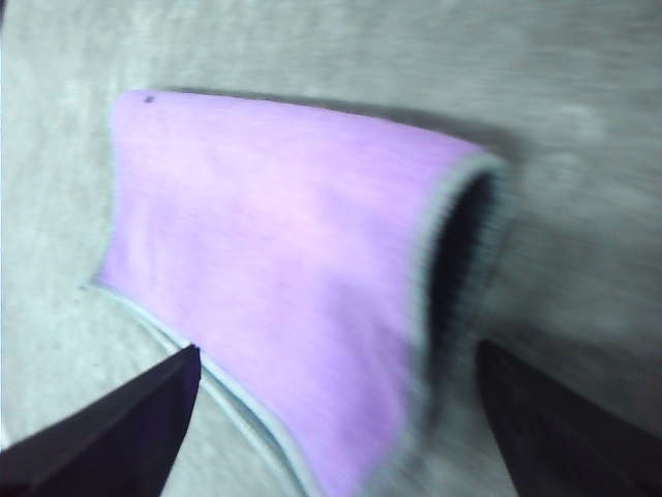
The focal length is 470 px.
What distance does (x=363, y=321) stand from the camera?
134mm

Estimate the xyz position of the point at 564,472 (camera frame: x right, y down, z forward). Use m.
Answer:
(0.041, 0.041, 0.086)

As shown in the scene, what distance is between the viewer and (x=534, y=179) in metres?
0.123

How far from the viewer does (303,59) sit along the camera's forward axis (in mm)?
192

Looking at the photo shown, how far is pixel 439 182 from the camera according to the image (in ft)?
0.367

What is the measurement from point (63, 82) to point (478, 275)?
0.425 metres

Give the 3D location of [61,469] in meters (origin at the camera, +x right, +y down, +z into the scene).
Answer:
(-0.042, 0.033, 0.070)

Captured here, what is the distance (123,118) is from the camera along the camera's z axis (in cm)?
24.7

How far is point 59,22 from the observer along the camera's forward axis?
0.446 meters

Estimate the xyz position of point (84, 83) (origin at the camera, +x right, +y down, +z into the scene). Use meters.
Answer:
(-0.203, -0.130, 0.373)

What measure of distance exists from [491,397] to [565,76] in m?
0.083

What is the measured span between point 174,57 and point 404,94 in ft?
0.576

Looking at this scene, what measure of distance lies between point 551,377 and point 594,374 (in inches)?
0.49

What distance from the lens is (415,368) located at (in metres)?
0.117

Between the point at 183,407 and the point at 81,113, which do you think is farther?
the point at 81,113

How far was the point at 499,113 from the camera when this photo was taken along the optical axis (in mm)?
131

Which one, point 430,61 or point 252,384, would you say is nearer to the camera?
point 430,61

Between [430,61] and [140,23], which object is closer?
[430,61]

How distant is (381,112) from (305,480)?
0.392ft

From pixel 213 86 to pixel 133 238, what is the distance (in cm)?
9.2

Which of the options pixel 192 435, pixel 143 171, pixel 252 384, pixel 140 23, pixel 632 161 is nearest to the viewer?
pixel 632 161

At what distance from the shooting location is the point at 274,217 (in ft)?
0.570

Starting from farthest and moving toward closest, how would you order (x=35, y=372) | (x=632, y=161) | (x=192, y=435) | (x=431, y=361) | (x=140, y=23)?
(x=35, y=372) > (x=140, y=23) > (x=192, y=435) > (x=431, y=361) > (x=632, y=161)
